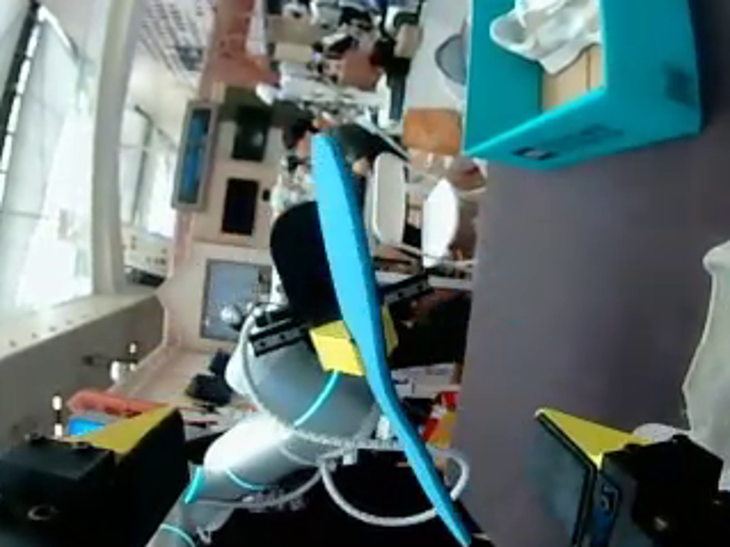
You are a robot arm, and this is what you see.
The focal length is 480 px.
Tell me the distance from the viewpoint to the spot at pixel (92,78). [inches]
Close to 242.0 inches.
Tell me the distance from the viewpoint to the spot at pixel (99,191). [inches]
Close to 262.7 inches.
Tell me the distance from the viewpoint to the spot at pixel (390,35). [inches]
Close to 185.5 inches.
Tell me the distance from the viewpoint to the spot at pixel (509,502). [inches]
Close to 28.3 inches.
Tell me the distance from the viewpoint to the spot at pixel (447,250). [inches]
Close to 87.4 inches.
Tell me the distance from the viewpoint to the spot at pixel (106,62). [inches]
Close to 234.4 inches.
